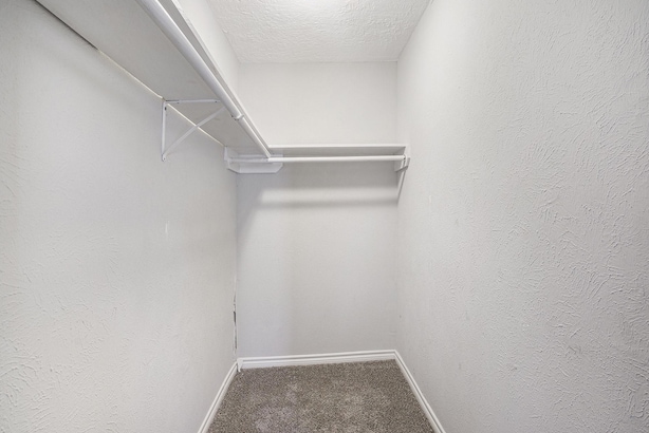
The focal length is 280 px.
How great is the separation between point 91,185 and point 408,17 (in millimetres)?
1863

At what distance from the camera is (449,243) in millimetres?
1331

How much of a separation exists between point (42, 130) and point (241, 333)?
1.91 metres

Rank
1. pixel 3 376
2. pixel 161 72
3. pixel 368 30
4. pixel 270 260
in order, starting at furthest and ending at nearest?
pixel 270 260
pixel 368 30
pixel 161 72
pixel 3 376

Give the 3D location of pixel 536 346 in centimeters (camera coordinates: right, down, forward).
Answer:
(61, 38, 78)

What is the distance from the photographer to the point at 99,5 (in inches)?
24.4

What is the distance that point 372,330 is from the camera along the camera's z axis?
7.36ft

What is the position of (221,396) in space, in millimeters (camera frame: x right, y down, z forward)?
(-660, 1159, 1776)

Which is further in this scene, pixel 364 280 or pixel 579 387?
pixel 364 280

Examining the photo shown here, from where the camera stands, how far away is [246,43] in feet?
6.36

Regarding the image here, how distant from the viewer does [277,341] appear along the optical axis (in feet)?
7.26

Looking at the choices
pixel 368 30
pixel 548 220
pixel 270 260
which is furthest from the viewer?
pixel 270 260

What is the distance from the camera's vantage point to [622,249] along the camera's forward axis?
1.82ft

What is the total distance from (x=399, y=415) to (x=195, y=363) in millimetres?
1209

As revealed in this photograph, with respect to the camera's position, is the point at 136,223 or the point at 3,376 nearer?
the point at 3,376

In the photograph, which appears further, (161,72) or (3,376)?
(161,72)

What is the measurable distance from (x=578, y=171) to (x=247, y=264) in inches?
79.6

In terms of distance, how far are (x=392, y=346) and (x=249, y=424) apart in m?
1.19

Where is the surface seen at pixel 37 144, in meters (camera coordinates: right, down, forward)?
(-0.64, -0.16, 0.63)

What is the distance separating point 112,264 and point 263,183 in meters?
1.41

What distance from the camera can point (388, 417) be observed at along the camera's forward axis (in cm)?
162

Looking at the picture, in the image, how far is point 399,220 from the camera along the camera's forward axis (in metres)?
2.15

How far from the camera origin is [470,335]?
1.14 metres
